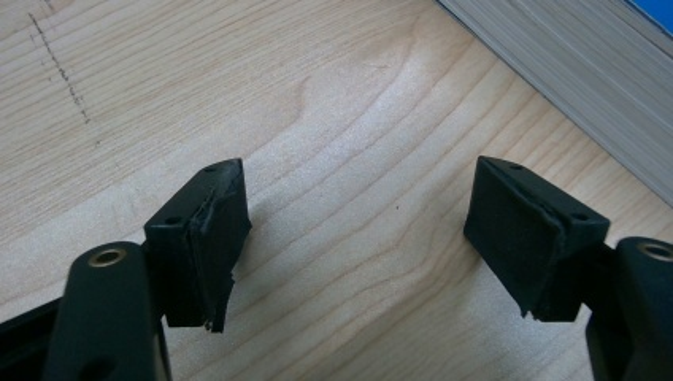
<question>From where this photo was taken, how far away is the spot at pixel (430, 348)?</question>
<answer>Looks like 94 mm.</answer>
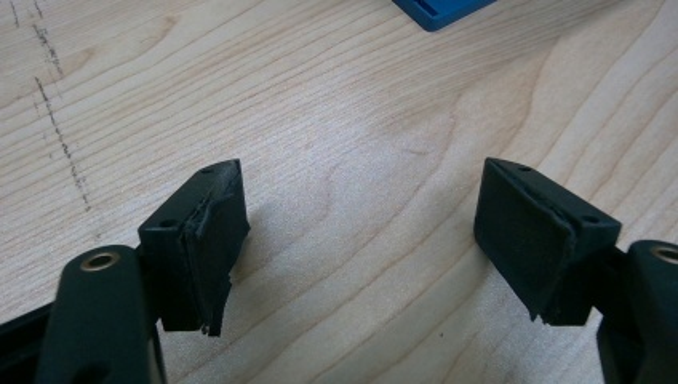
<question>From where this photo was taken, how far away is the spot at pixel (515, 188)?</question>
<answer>Looks like 74 mm.</answer>
